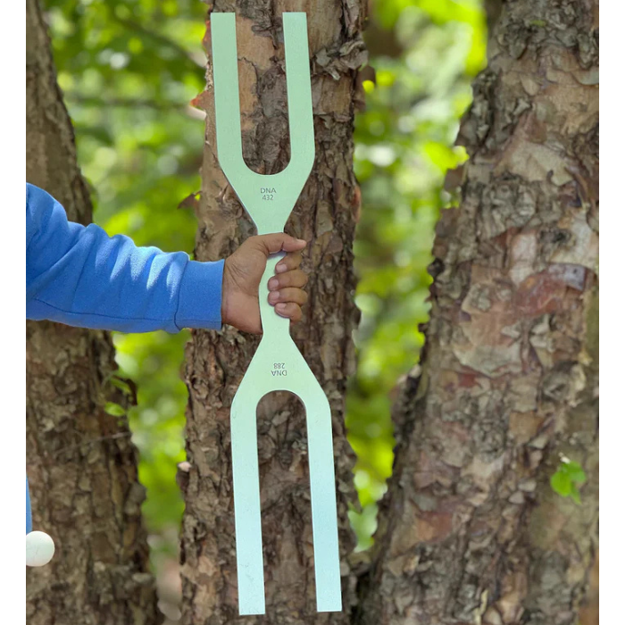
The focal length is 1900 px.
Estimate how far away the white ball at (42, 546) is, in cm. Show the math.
Endpoints: (39, 530), (39, 567)
Real span ≈ 3.4 cm
Apparent span = 567 - 530 = 37 px
Distance from the camera = focal length · real span / apparent span = 1900 · 3.4 / 37 = 174.6 cm
